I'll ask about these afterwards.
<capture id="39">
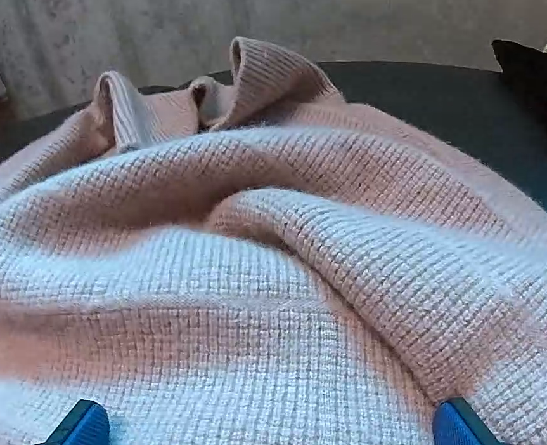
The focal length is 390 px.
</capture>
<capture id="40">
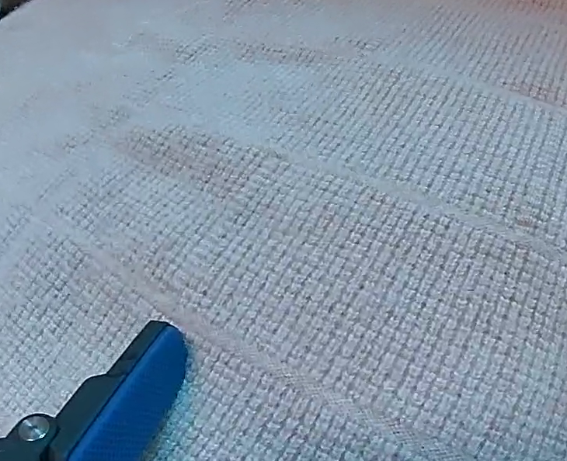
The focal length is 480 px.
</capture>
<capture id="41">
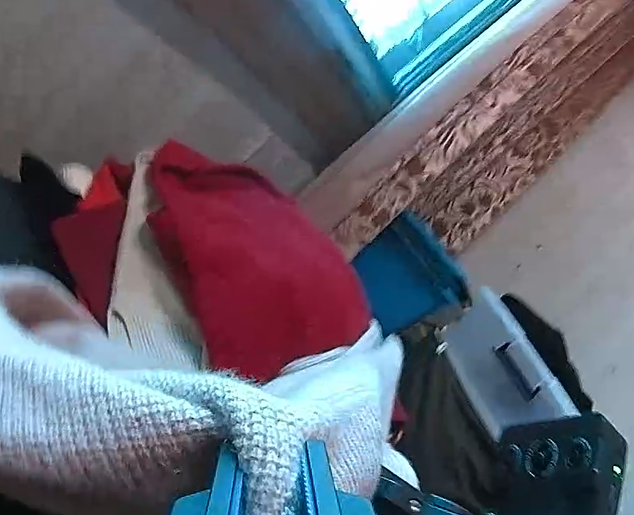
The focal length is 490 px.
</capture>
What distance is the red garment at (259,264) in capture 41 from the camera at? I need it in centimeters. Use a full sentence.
The depth of the red garment at (259,264) in capture 41 is 48.4 cm.
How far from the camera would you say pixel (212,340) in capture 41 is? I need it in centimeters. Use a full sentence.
In camera coordinates, pixel (212,340) in capture 41 has a depth of 45.2 cm.
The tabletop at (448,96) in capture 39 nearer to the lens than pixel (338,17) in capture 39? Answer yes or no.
yes
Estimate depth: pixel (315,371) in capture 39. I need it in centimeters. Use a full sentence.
Pixel (315,371) in capture 39 sits 10.7 cm from the camera.
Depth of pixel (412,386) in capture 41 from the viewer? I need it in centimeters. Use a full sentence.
From the lens, pixel (412,386) in capture 41 is about 98.6 cm away.
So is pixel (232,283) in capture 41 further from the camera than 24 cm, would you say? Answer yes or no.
yes
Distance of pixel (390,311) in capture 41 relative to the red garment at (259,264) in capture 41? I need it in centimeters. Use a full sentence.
The actual distance between the red garment at (259,264) in capture 41 and pixel (390,311) in capture 41 is close to 63.3 cm.
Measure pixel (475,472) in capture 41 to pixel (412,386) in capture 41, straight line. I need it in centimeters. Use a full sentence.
Measured point to point, pixel (475,472) in capture 41 and pixel (412,386) in capture 41 are 23.0 cm apart.
